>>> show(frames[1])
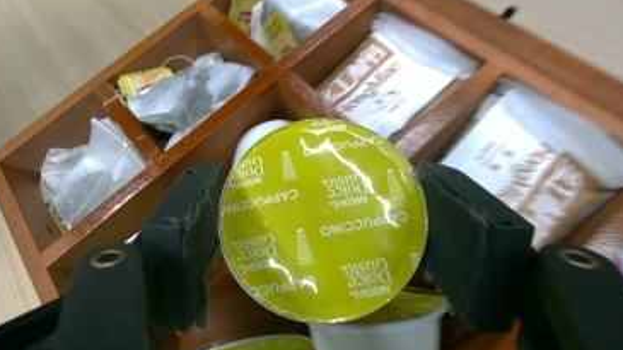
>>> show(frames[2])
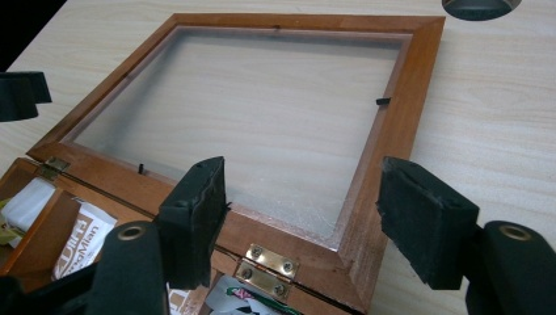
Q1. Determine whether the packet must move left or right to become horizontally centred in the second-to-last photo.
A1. left

